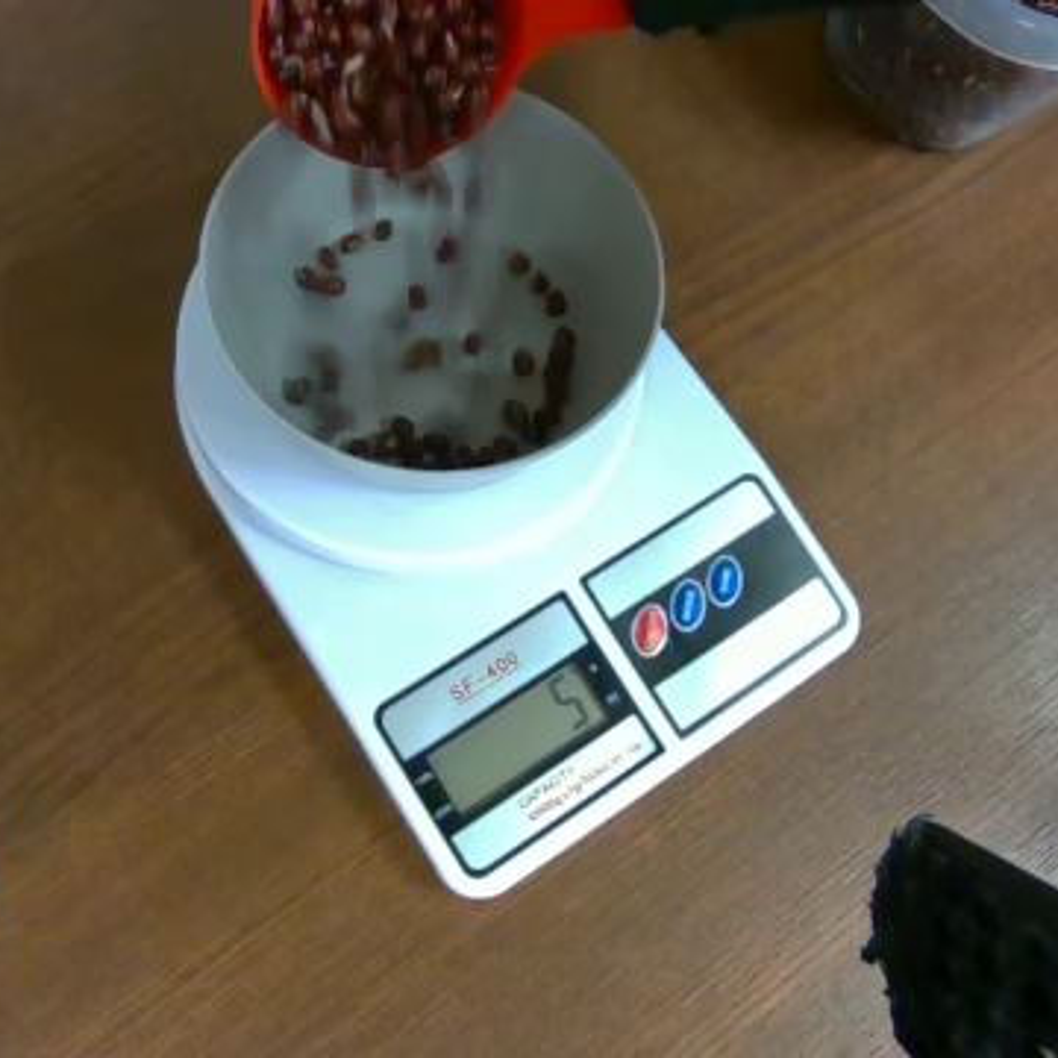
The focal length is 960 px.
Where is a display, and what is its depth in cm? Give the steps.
Pixel: (536, 724)
Endpoints: (444, 783), (590, 689)
Span in pixels = √((590 - 444)² + (783 - 689)²) = 174 px
True span ≈ 5.0 cm
Depth = focal length · true span / span in pixels = 960 · 5.0 / 174 = 27.6 cm
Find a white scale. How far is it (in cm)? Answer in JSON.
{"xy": [559, 618], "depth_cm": 28.5}
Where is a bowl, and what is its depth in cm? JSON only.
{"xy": [542, 195], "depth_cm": 28.1}
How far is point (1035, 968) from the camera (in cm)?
7.4
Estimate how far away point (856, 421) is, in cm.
33.5
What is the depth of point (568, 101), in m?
0.37
